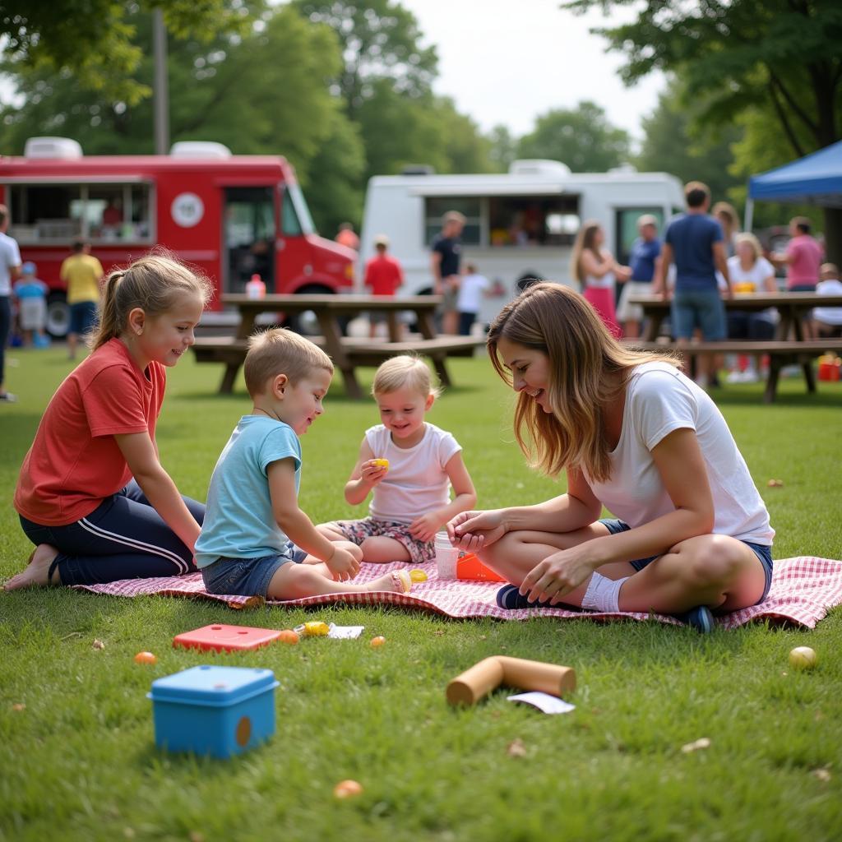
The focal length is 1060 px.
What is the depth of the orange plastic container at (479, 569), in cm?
469.1
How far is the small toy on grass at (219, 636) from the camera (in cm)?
348.2
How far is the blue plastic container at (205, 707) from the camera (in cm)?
256.1
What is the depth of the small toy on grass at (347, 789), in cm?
233.4
